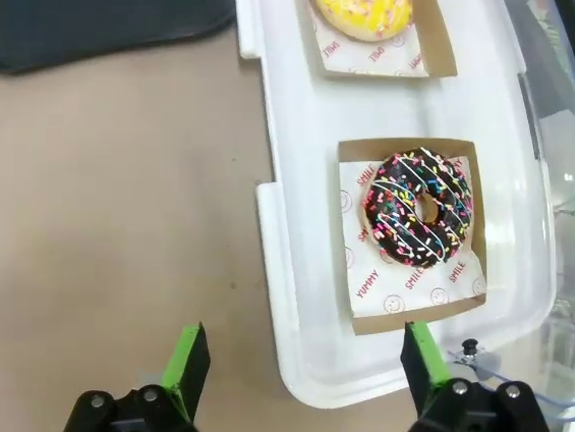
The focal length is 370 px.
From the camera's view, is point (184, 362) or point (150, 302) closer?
point (184, 362)

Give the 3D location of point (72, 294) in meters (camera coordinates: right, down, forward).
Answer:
(-0.164, 0.060, 0.243)

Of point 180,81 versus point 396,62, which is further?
point 396,62

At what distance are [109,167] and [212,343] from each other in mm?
154

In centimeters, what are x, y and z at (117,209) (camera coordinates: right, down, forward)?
(-12.7, -0.5, 25.4)

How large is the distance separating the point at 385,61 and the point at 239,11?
0.133 meters

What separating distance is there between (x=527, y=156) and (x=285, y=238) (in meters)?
0.276

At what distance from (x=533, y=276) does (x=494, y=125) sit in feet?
0.543

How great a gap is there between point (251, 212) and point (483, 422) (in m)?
0.220

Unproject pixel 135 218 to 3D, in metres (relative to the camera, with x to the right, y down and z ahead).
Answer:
(-0.112, 0.002, 0.257)

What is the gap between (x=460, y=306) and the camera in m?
0.282

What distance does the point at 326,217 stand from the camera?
284 millimetres

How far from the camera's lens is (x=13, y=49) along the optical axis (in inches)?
9.42

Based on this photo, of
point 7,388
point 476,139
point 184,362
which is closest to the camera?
point 184,362

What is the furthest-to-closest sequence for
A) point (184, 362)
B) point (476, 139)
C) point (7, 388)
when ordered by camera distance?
point (476, 139), point (7, 388), point (184, 362)

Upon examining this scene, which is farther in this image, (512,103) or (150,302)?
(512,103)

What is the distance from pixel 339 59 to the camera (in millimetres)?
288

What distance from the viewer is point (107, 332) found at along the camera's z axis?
247 millimetres

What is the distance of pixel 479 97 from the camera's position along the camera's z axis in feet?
1.061

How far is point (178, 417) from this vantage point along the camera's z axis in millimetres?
80

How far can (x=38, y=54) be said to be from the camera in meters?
0.243

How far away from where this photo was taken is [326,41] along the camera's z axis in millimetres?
287

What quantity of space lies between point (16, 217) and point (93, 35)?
0.162 meters
